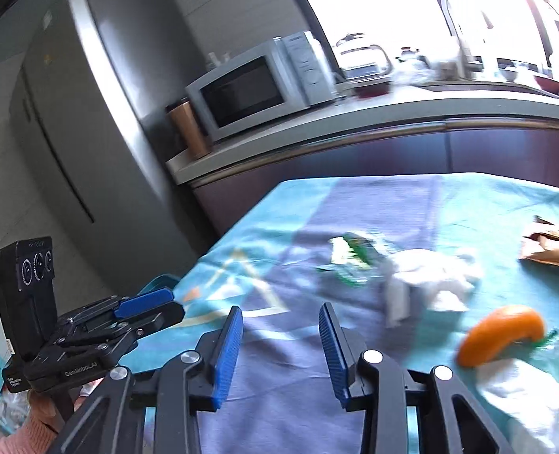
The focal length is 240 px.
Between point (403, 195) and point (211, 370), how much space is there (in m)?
0.31

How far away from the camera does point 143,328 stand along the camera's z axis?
13.6 cm

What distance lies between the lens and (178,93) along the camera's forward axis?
0.77 meters

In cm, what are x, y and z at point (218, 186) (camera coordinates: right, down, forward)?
(-17.9, -12.3, 70.3)

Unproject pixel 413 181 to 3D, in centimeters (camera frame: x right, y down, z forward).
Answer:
(19.1, -7.0, 30.9)

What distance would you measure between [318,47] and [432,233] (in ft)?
2.33

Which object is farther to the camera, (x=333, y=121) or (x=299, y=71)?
(x=299, y=71)

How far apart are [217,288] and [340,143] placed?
1.412 feet

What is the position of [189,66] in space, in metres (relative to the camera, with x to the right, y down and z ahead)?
(-0.385, -0.715, 0.841)

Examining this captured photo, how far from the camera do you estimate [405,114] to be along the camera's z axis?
1.473 ft

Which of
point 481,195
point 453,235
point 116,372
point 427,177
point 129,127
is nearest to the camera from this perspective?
point 116,372

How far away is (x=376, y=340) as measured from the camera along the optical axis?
0.517 ft

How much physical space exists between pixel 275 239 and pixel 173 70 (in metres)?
0.88

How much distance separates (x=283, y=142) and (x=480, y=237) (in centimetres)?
48.4

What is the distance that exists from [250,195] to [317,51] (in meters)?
0.50

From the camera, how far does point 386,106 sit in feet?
1.49

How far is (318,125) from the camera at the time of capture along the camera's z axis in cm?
52.8

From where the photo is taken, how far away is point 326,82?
63.5 cm

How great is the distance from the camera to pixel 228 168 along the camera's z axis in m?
0.66

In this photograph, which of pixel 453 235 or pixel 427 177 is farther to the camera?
pixel 427 177

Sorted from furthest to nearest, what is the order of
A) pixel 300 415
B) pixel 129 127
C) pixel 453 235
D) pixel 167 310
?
1. pixel 129 127
2. pixel 453 235
3. pixel 167 310
4. pixel 300 415

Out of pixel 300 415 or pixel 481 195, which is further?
pixel 481 195

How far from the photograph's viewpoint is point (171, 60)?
0.74 meters
